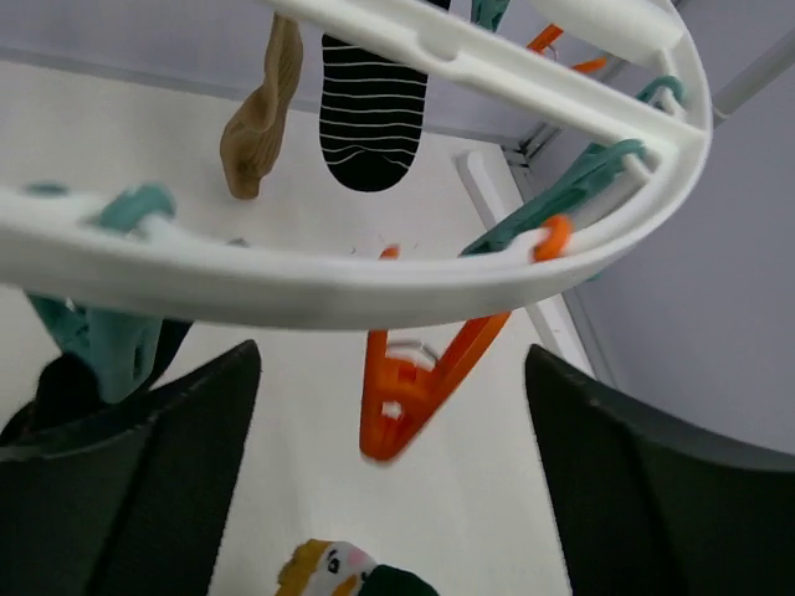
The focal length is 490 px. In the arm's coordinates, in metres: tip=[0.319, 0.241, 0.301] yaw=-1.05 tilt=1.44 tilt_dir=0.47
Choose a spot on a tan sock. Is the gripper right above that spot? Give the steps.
Tan sock: at (252, 135)
Spot straight below the gripper: (250, 500)
Error right in the image ≈ -0.058 m
Error up in the image ≈ 0.256 m
Image right, in the arm's axes = (cos(yaw), sin(yaw)) = (cos(-1.05), sin(-1.05)) = (0.498, -0.867)
Image up, in the arm's axes = (-sin(yaw), cos(yaw)) = (0.867, 0.498)
Move = error right × image right + error up × image up = -0.058 × (0.498, -0.867) + 0.256 × (0.867, 0.498) = (0.193, 0.178) m
Goal = tip + move = (0.319, 0.241) + (0.193, 0.178) = (0.512, 0.419) m
Length of the move = √(0.193² + 0.178²) = 0.263 m
Lined up (within 0.02 m)? 0.263 ≥ 0.02, so no
